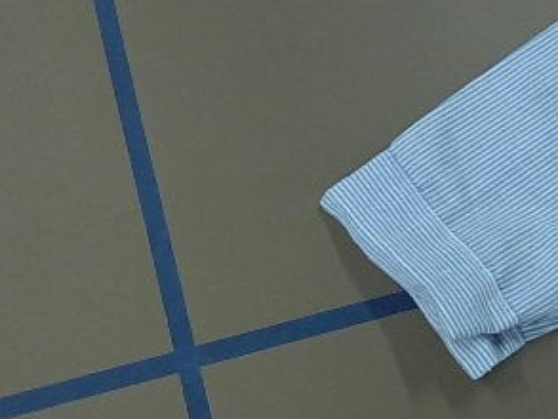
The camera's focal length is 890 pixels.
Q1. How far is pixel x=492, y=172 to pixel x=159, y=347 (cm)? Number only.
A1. 18.0

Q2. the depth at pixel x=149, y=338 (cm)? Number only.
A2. 41.5

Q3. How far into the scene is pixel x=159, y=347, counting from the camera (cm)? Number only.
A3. 41.4

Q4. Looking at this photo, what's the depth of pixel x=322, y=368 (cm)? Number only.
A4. 40.9

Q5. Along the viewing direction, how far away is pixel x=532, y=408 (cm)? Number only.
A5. 40.0

